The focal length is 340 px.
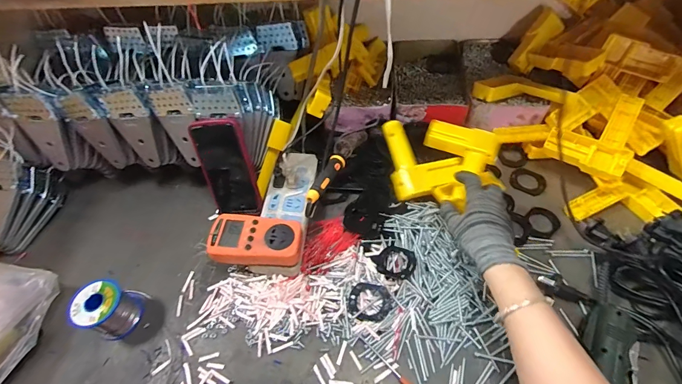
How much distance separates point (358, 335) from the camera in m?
0.468

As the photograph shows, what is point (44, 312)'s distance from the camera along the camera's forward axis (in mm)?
500

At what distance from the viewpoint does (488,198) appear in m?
0.464

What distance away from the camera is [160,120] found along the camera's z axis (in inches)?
21.33

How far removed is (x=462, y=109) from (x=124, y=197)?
658 millimetres

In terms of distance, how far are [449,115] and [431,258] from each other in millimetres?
271

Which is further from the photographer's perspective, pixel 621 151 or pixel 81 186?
pixel 81 186

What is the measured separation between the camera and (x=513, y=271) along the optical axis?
1.335ft

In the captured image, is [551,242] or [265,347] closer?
[265,347]

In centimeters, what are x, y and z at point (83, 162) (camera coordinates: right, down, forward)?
(-46.7, -5.3, 62.3)

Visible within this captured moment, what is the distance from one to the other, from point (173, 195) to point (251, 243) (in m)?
0.263

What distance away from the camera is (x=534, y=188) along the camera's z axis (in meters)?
0.603

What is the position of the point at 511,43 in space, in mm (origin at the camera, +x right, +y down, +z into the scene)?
(350, -304, 703)

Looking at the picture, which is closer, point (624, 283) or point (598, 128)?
point (624, 283)

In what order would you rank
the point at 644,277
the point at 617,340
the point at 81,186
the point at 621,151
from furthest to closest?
the point at 81,186
the point at 621,151
the point at 644,277
the point at 617,340

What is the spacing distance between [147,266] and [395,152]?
452 mm

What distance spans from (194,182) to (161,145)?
96 millimetres

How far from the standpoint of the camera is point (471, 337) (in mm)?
457

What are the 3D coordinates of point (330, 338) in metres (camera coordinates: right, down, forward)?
(-0.014, 0.200, 0.470)

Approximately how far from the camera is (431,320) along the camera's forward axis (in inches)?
18.59

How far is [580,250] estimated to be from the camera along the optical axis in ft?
1.706

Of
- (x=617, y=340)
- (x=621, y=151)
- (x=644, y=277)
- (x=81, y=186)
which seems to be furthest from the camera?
(x=81, y=186)

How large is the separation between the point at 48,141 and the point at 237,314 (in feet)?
1.402
